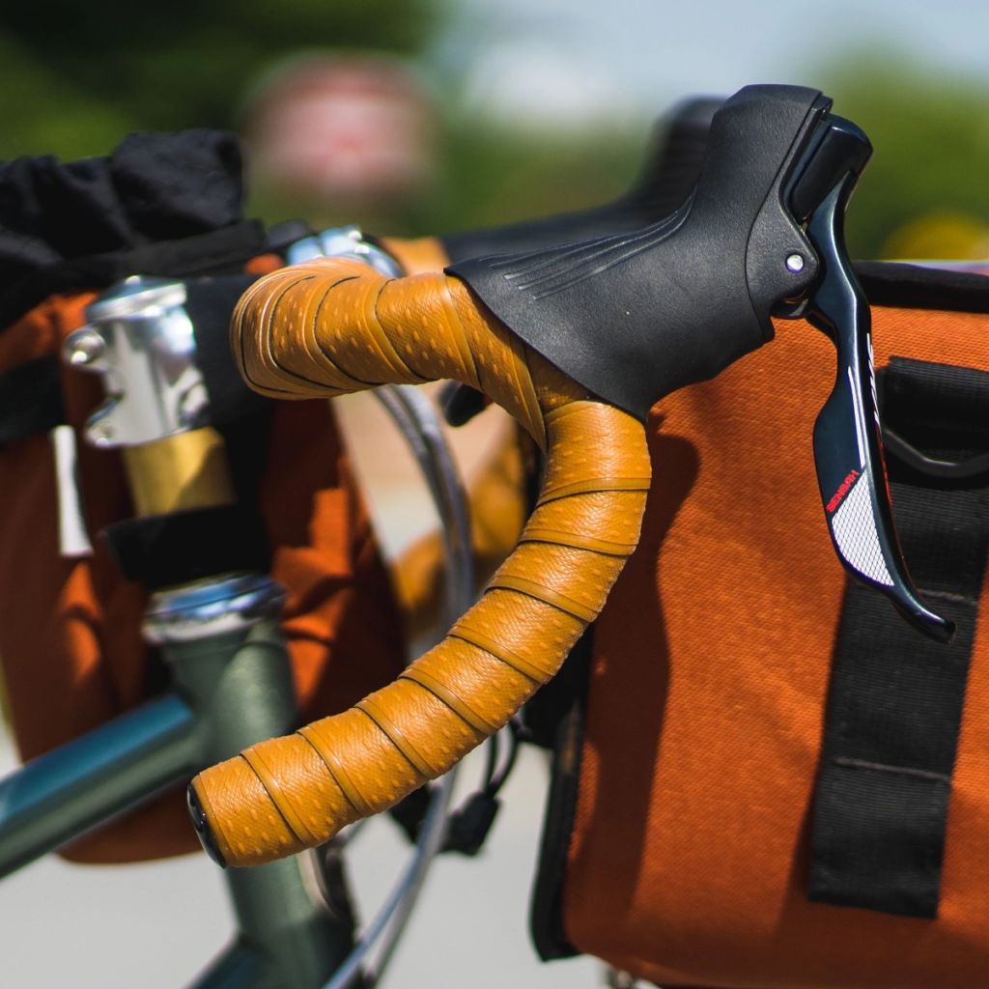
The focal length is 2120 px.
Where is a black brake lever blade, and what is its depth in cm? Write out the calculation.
Location: (857, 430)
Edges: (825, 197), (912, 624)
Size in the image = √((912 − 825)² + (624 − 197)²) = 436 px
Actual size ≈ 11.6 cm
Distance from the camera = focal length × actual size / size in the image = 2120 × 11.6 / 436 = 56.4 cm
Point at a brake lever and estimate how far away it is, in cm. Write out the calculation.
Location: (732, 303)
Edges: (668, 220), (949, 635)
Size in the image = √((949 − 668)² + (635 − 220)²) = 501 px
Actual size ≈ 13.7 cm
Distance from the camera = focal length × actual size / size in the image = 2120 × 13.7 / 501 = 58.0 cm
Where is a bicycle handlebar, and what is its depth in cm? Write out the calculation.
Location: (581, 437)
Edges: (202, 833), (849, 127)
Size in the image = √((849 − 202)² + (833 − 127)²) = 958 px
Actual size ≈ 25.7 cm
Distance from the camera = focal length × actual size / size in the image = 2120 × 25.7 / 958 = 56.9 cm
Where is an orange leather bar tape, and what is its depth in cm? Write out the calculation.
Location: (520, 596)
Edges: (381, 809), (469, 295)
Size in the image = √((469 − 381)² + (809 − 295)²) = 521 px
Actual size ≈ 13.8 cm
Distance from the camera = focal length × actual size / size in the image = 2120 × 13.8 / 521 = 56.2 cm
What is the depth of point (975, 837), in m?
0.66
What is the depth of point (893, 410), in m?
0.64
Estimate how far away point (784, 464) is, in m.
0.65
